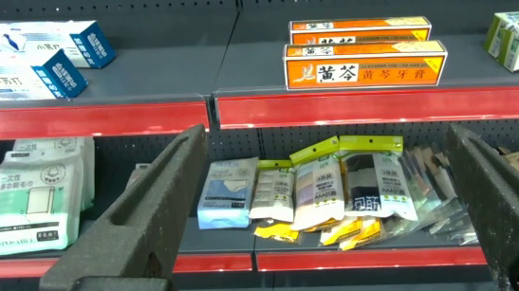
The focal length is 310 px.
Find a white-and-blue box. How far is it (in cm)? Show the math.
Pixel: (38, 75)
Opposite edges: (40, 52), (42, 98)
Apparent size = sqrt((42 - 40)^2 + (98 - 52)^2) = 46 px
Physical size: about 5.7 cm
Depth = focal length * physical size / apparent size = 310 * 5.7 / 46 = 38.4 cm
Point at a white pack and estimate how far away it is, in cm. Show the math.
Pixel: (40, 174)
Opposite edges: (40, 150), (40, 249)
Apparent size = 249 - 150 = 99 px
Physical size: about 23.7 cm
Depth = focal length * physical size / apparent size = 310 * 23.7 / 99 = 74.2 cm
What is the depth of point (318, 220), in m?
0.681
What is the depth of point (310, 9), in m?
0.595
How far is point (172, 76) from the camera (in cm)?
42.0
